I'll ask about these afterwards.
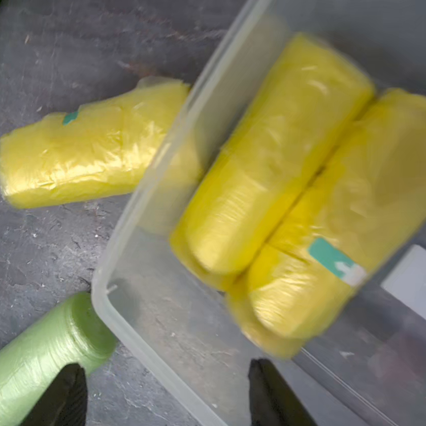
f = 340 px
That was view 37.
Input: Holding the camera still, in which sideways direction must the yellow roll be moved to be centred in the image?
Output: Left.
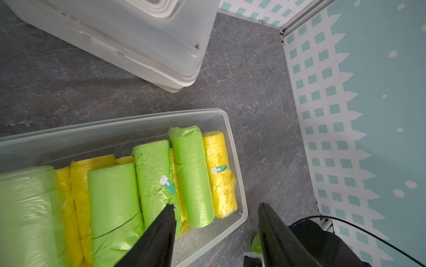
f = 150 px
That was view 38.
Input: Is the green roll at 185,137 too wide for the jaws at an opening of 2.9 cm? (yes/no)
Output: Yes.
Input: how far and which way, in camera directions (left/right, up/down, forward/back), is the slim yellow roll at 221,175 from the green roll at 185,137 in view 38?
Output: Right 5.6 cm, down 6.2 cm, forward 2.5 cm.
